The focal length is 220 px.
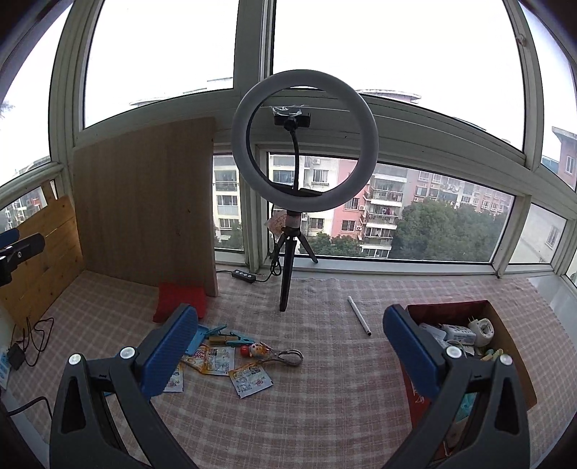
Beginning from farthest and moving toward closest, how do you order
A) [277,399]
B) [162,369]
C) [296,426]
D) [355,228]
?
[355,228] → [277,399] → [296,426] → [162,369]

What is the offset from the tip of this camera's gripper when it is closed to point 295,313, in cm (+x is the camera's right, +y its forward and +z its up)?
(1.1, 34.5, -12.5)

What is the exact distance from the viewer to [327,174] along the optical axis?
52.2 centimetres

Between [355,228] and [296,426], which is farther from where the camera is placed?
[355,228]

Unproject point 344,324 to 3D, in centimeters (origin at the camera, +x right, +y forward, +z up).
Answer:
(11.9, 44.6, -18.1)

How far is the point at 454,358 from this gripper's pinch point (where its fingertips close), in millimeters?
95

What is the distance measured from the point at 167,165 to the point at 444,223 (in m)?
0.760

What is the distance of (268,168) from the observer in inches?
20.26

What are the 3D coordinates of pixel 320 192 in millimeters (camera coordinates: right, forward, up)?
(55, 393, 87)

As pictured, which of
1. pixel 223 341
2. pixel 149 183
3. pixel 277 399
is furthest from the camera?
pixel 149 183

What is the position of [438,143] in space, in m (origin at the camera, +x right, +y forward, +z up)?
(0.333, 0.379, 0.216)

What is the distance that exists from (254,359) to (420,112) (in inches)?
25.59

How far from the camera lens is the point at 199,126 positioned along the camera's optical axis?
0.392m

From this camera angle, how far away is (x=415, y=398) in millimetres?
250

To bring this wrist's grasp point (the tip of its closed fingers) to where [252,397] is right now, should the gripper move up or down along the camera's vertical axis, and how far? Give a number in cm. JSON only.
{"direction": "down", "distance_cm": 22.2}

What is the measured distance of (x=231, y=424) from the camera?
0.247 m

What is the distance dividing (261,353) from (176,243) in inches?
12.19

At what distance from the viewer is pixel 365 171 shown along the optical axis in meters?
0.328

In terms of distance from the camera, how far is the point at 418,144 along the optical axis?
0.391m

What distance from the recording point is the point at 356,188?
1.151ft

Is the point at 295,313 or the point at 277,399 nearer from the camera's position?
the point at 277,399

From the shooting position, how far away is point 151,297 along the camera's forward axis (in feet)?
1.562

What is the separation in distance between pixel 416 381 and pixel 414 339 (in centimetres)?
1.8

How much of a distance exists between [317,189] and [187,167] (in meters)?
0.314

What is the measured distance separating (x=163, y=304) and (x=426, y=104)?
79.1 centimetres

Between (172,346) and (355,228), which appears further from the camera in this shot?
(355,228)

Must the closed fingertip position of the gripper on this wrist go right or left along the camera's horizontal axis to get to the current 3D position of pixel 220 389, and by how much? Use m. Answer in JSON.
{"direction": "left", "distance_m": 0.119}
